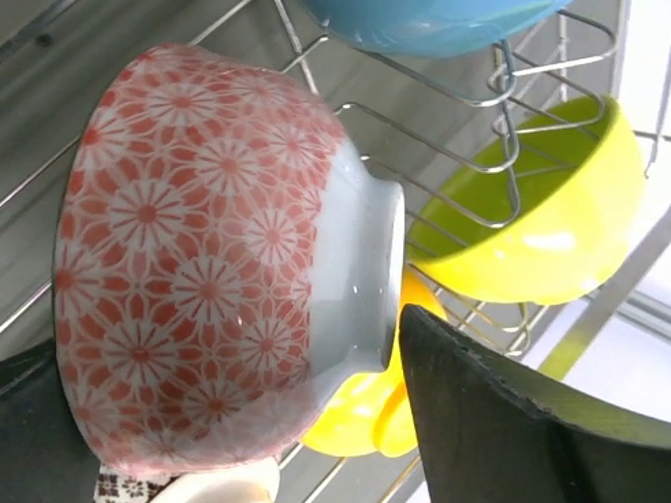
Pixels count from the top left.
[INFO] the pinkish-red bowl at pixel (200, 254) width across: 66 mm
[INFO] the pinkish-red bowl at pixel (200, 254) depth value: 90 mm
